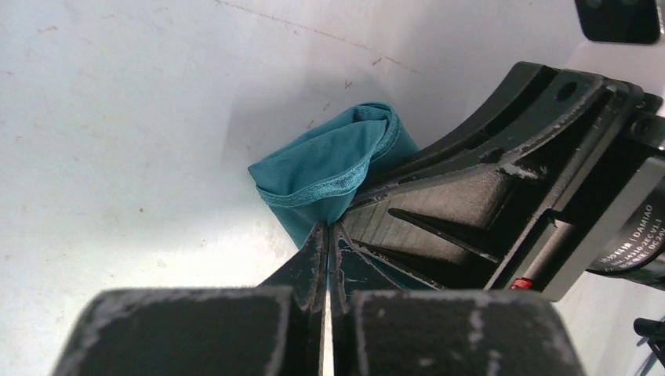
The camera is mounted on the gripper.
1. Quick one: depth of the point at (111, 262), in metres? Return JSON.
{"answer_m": 0.134}
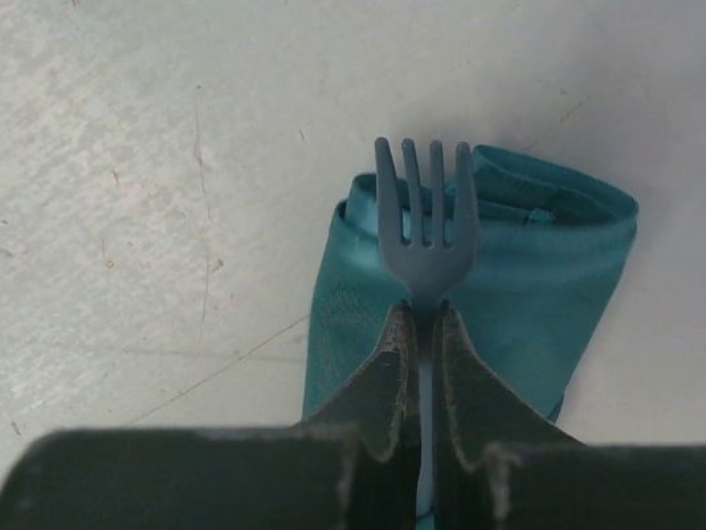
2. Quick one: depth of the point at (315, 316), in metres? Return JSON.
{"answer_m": 0.185}
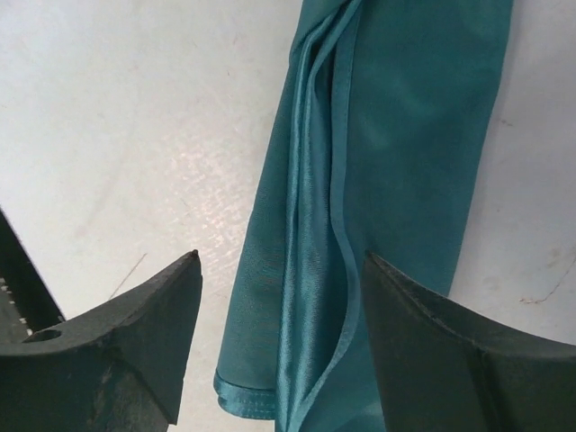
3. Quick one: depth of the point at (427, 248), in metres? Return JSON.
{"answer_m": 0.177}
